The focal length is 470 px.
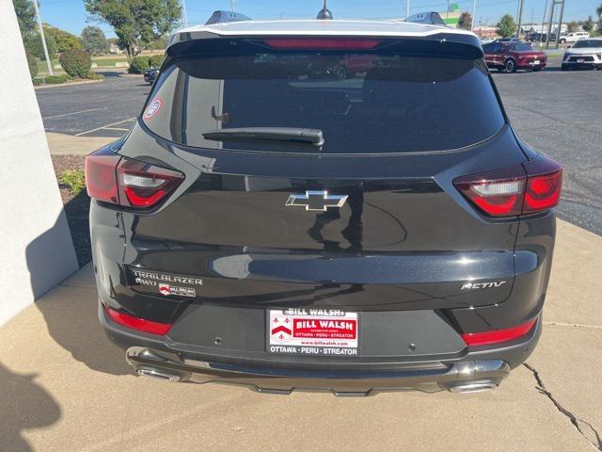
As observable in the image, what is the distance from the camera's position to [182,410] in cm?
246

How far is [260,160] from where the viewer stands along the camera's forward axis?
1754mm

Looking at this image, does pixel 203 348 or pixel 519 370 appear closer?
pixel 203 348

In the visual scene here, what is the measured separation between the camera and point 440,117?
6.12 feet

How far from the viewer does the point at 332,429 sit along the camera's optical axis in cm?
234

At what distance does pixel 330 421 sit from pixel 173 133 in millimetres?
1608

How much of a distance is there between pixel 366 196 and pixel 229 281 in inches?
24.0

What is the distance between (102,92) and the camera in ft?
78.6

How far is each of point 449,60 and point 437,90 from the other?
17 cm

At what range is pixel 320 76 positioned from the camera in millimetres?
1978

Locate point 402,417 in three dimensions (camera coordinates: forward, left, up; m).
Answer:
(2.41, -0.52, -0.99)

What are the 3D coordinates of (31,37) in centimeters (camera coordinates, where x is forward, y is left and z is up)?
(5278, 3047, 2132)

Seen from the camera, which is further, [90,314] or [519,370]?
[90,314]

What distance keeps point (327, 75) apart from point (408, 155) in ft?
1.74

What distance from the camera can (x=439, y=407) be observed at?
2479mm

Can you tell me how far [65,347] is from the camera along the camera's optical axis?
9.76ft

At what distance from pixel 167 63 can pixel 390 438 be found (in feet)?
6.74

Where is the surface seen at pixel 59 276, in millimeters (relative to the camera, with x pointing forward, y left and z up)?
(3740, 1933, -403)

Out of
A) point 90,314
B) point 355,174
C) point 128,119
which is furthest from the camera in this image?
point 128,119

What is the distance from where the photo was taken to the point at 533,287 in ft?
6.09

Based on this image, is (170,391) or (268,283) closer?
(268,283)

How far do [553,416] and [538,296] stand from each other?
92 centimetres

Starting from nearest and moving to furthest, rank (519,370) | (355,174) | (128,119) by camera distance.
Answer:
(355,174)
(519,370)
(128,119)
